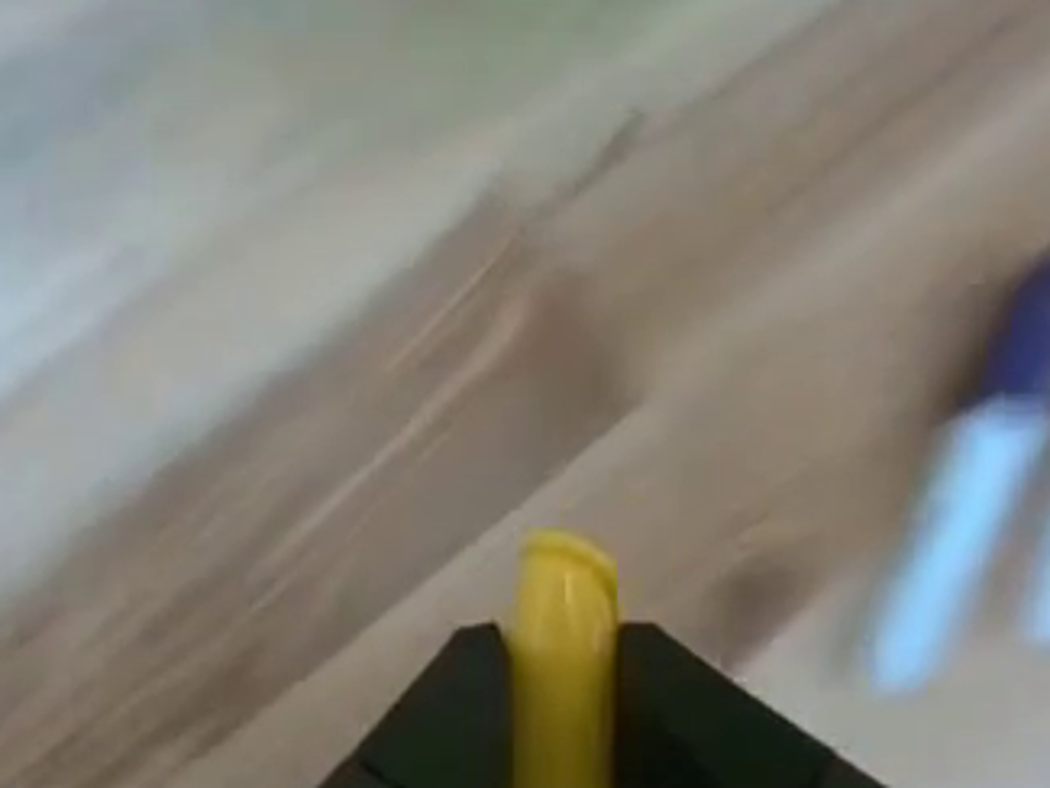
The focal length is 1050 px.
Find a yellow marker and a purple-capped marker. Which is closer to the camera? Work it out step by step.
Yellow marker: at (560, 634), depth ≈ 9.9 cm
Purple-capped marker: at (996, 437), depth ≈ 17.3 cm
Compare the depths: 9.9 < 17.3
Answer: yellow marker
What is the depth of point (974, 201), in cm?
18.8
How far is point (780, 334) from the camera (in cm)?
17.2
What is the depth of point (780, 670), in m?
0.169
